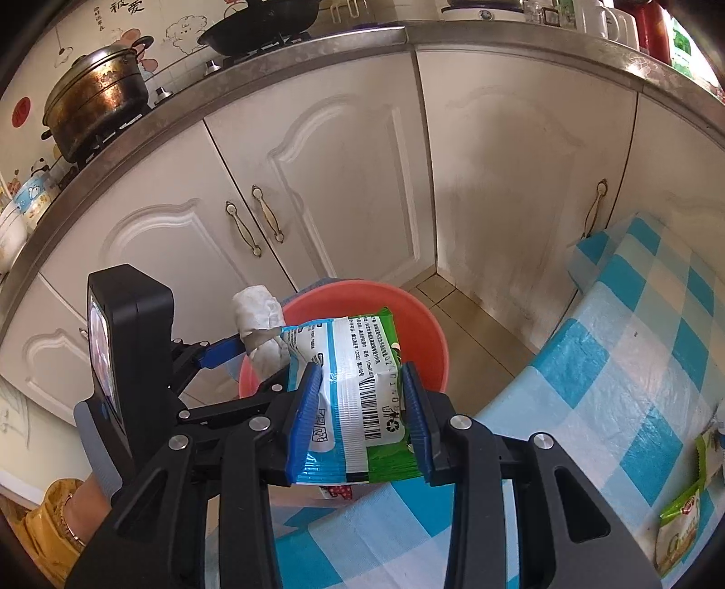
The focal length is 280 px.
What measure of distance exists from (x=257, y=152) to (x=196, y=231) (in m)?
0.170

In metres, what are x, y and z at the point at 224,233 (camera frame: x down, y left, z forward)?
(-0.119, 0.251, 0.445)

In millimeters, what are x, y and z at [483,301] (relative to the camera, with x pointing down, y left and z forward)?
(4, -350, 767)

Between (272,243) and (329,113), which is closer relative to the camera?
(329,113)

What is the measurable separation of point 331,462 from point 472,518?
7.3cm

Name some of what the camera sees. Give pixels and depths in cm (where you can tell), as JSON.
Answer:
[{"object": "table", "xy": [612, 363]}, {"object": "wipes pack", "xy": [354, 376], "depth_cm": 12.0}, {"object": "wrapper", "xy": [680, 521]}]

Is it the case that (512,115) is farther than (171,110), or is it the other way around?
(512,115)

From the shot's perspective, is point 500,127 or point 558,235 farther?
point 558,235

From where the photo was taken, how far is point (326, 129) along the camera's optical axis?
0.428 m

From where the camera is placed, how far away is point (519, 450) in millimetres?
66

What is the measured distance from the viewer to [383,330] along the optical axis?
141 mm

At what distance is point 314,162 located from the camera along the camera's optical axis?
1.507 feet

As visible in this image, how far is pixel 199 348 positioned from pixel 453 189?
0.599m

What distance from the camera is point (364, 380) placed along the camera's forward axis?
0.386 feet

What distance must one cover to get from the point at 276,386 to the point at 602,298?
0.258 m

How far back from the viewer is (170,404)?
3.85 inches

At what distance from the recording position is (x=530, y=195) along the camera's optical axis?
0.409 meters

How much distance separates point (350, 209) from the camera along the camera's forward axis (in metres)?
0.570
